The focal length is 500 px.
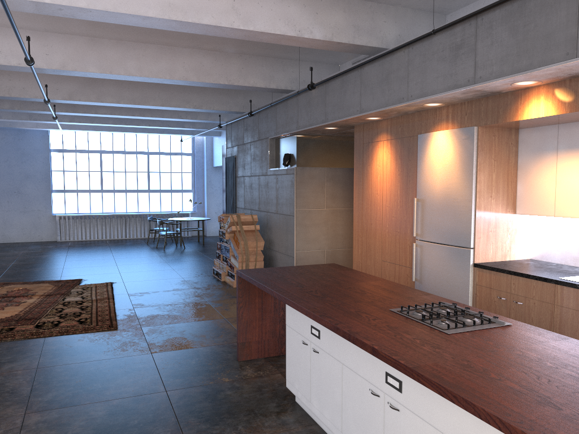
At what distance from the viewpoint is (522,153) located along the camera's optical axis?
5.23 m

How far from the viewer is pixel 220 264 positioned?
9839 millimetres

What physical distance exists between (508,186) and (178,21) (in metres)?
3.78

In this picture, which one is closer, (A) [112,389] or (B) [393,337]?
(B) [393,337]

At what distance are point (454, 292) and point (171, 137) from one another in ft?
47.7

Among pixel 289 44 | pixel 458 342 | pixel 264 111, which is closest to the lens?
pixel 458 342

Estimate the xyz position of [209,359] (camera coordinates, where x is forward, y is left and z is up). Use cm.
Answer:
(531, 107, -139)

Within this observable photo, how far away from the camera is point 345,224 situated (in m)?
8.67

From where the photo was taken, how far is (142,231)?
56.8 ft

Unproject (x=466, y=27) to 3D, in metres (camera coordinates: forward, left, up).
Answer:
(4.47, -1.38, 1.79)

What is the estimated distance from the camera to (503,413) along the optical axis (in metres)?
1.93

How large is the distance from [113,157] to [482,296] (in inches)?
590

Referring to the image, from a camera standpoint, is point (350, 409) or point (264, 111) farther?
point (264, 111)

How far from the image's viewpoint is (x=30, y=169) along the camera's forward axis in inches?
629

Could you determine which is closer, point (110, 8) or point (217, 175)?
point (110, 8)

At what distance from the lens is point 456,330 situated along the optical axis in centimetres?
303

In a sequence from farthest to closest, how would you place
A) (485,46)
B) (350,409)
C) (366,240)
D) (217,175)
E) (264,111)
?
(217,175) > (264,111) > (366,240) > (485,46) > (350,409)

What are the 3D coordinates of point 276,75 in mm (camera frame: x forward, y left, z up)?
(8434, 576, 2570)

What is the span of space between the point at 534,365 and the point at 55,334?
18.5 feet

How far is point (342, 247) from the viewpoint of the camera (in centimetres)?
869

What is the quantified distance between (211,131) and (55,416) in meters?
13.5

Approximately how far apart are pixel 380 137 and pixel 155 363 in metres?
3.95

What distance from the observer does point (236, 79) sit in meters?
8.16
